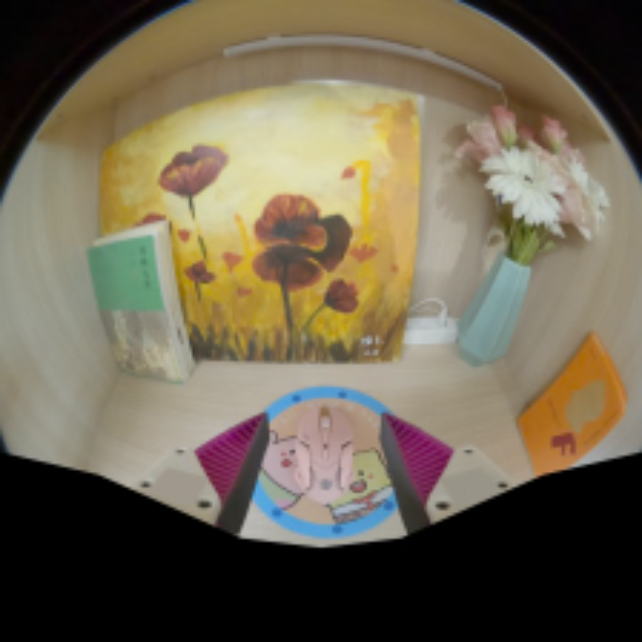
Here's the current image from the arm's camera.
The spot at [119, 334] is 8 cm above the shelf.
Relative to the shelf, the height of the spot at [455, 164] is 30 cm.
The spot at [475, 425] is 0 cm above the shelf.
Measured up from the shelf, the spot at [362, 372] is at 0 cm.
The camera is 31 cm above the shelf.
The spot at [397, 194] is 25 cm above the shelf.
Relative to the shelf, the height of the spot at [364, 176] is 27 cm.
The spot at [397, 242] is 19 cm above the shelf.
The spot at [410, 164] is 29 cm above the shelf.
